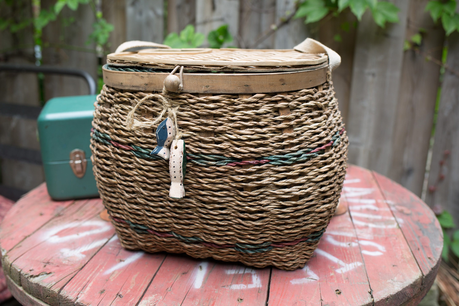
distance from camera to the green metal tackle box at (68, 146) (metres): 0.919
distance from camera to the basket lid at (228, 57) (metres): 0.704
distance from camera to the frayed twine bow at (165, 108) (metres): 0.654
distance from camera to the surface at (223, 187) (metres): 0.660
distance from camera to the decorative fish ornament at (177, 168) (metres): 0.643
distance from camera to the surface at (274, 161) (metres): 0.657
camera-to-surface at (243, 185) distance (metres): 0.656
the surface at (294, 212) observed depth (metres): 0.679
